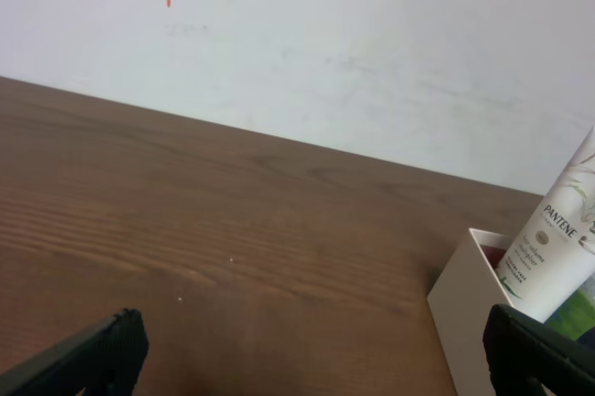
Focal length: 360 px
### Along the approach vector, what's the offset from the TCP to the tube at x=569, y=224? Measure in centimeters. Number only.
13.6

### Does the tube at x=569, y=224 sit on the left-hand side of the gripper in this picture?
nope

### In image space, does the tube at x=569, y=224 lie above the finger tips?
yep

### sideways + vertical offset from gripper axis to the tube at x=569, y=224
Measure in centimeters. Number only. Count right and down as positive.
17.6, 4.8

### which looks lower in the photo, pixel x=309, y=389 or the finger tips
pixel x=309, y=389

